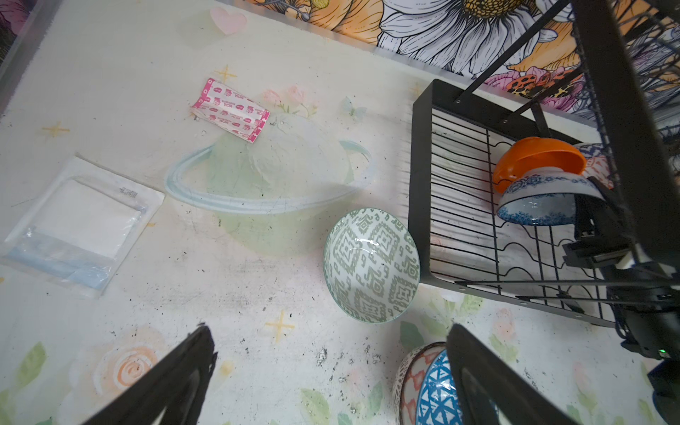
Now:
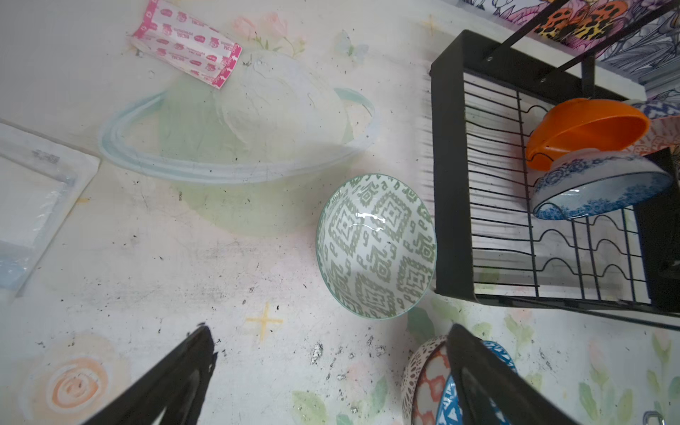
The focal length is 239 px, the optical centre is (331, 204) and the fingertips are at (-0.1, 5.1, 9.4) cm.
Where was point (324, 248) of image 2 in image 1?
[329, 266]
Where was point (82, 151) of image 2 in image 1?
[153, 188]
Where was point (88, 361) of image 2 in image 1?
[144, 349]
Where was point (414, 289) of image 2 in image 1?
[402, 301]
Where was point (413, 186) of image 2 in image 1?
[400, 217]
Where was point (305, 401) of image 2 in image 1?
[311, 398]
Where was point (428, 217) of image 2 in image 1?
[412, 242]
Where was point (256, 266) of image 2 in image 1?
[275, 280]
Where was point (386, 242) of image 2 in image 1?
[381, 264]
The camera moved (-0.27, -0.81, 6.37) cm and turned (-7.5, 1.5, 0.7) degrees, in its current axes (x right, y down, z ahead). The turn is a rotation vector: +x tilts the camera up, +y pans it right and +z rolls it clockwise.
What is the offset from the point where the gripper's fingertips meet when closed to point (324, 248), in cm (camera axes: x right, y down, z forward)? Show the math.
In image 1: (329, 266)
Lens distortion: small, but non-square pixels can throw off triangulation
Estimated depth ≈ 23.2 cm
Right of the camera ≈ -0.7 cm
Down from the camera ≈ 4.0 cm
From the fingertips = (right, down, depth) − fingertips = (-0.7, 4.0, 23.2) − (-0.1, 5.1, 9.4) = (-0.6, -1.1, 13.8) cm
Between the fingers? no
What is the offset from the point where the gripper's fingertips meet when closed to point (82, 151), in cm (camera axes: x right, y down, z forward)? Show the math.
In image 1: (153, 188)
Lens distortion: small
Corrected for the turn = (153, 188) rotated by (7.5, -1.5, -0.7) degrees = (139, 158)
Disparity in x = 139 − 82 = 57 px
Pixels from centre = 139 − 331 = -192 px
Depth = (focal length × move right − pixels from centre × move ahead) ÷ disparity = (239 × (-0.27) − (-192) × 6.37) ÷ 57 = (-64.53 − (-1223.04)) ÷ 57 = 1158.51 ÷ 57 = 20.3 cm
Right of the camera ≈ -21.2 cm
Down from the camera ≈ -4.3 cm
From the fingertips = (right, down, depth) − fingertips = (-21.2, -4.3, 20.3) − (-0.1, 5.1, 9.4) = (-21.1, -9.4, 10.9) cm
Between the fingers? no
